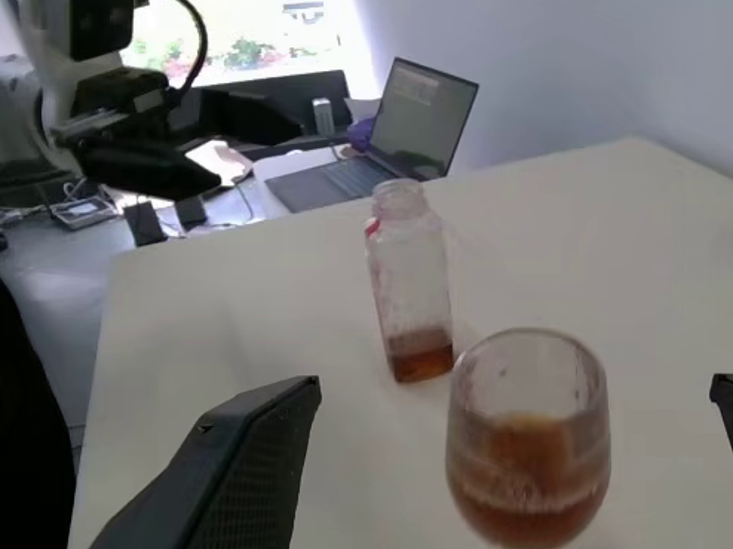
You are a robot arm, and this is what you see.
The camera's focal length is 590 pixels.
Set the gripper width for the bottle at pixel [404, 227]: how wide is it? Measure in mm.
Around 53 mm, I'd say.
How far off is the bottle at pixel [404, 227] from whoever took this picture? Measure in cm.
About 39.4 cm.
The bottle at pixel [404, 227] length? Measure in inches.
6.0 in end to end.
